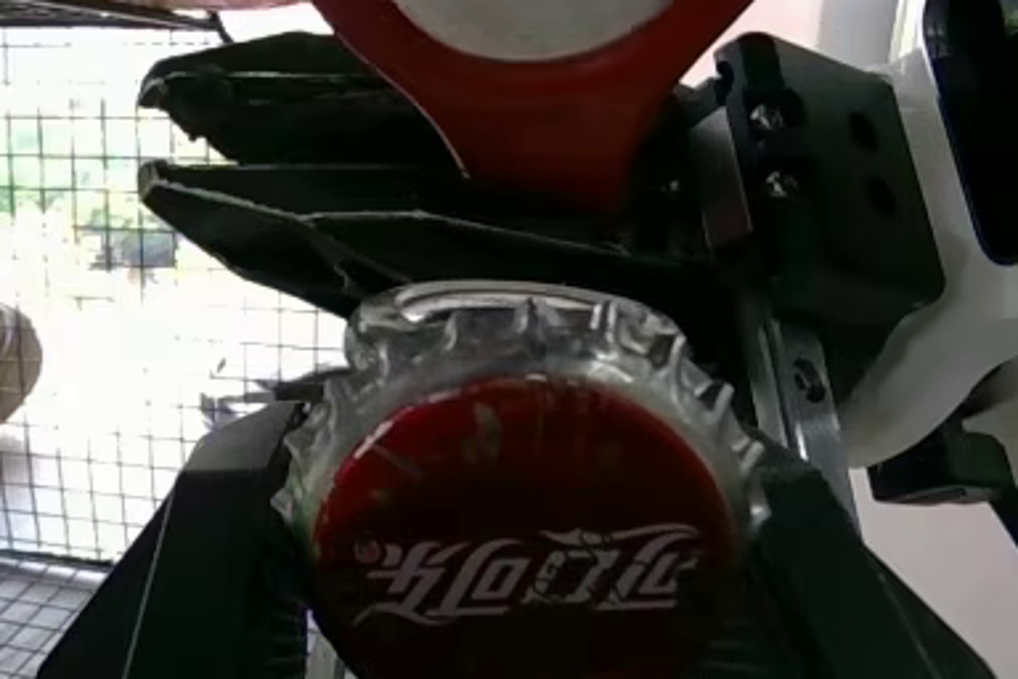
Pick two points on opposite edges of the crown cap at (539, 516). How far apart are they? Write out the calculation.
Real size ≈ 3.1 cm
Opposite edges: (320, 409), (720, 605)
Size in pixels = sqrt((720 - 320)^2 + (605 - 409)^2) = 445 px
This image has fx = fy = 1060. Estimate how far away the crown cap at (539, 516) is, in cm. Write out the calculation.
Depth = focal length * real size / size in pixels = 1060 * 3.1 / 445 = 7.4 cm
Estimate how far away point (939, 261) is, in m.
0.126
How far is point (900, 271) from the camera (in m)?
0.123
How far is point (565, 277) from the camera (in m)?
0.116
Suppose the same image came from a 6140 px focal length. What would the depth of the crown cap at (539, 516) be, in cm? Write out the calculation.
Depth = focal length * real size / size in pixels = 6140 * 3.1 / 445 = 42.8 cm
